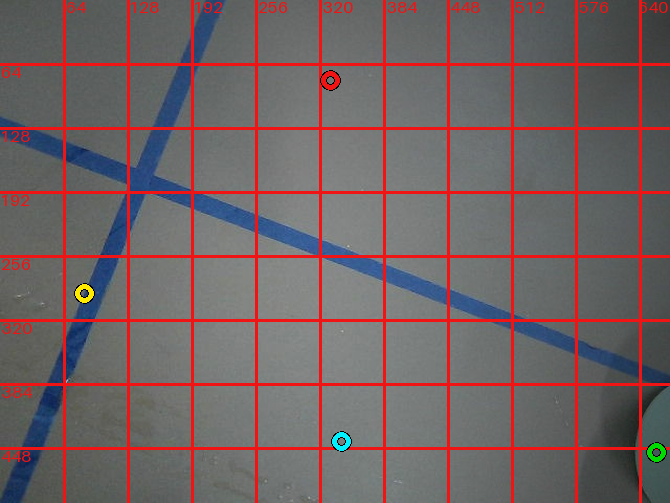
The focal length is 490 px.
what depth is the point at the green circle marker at 309 mm
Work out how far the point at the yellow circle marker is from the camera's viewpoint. 264 mm
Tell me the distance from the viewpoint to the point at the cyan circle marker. 291 mm
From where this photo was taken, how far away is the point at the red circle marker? 297 mm
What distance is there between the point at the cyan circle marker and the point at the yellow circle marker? 169 mm
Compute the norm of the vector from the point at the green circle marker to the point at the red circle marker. 313 mm
